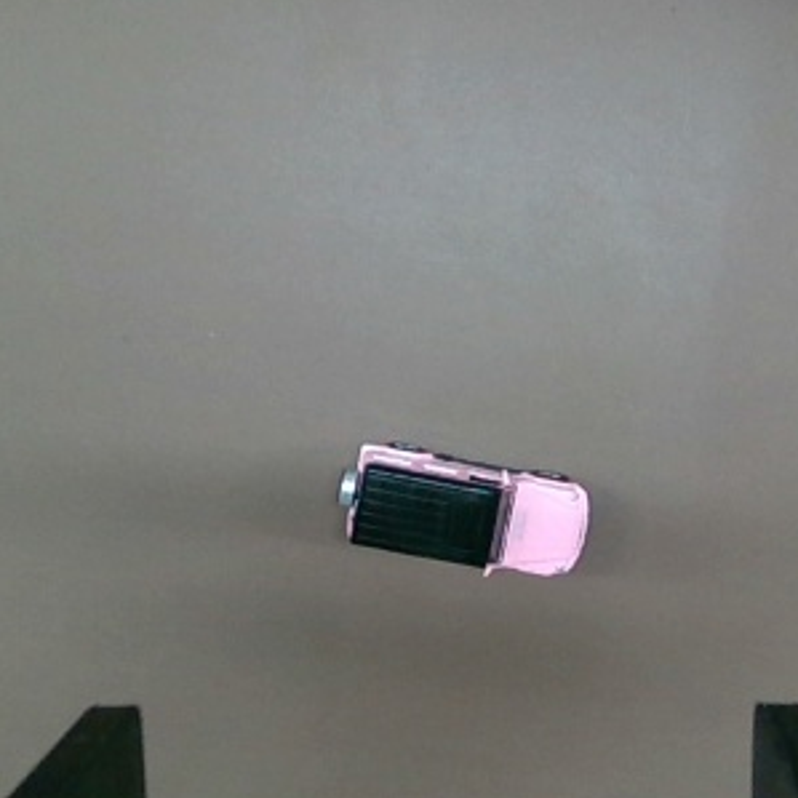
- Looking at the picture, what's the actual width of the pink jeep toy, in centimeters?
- roughly 5.1 centimeters
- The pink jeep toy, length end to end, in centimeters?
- roughly 12.8 centimeters
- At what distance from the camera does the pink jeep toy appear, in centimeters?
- roughly 52.2 centimeters
